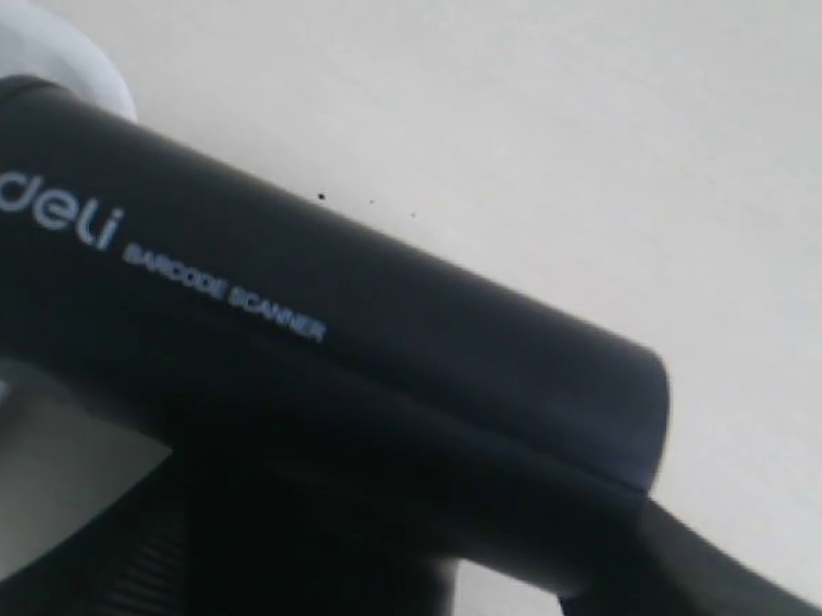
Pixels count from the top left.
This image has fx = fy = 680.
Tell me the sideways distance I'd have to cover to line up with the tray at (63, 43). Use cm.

Left 6.6 centimeters

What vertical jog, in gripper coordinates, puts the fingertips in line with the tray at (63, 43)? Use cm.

Up 7.5 centimeters

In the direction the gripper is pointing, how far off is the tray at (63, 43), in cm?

5.2 centimeters

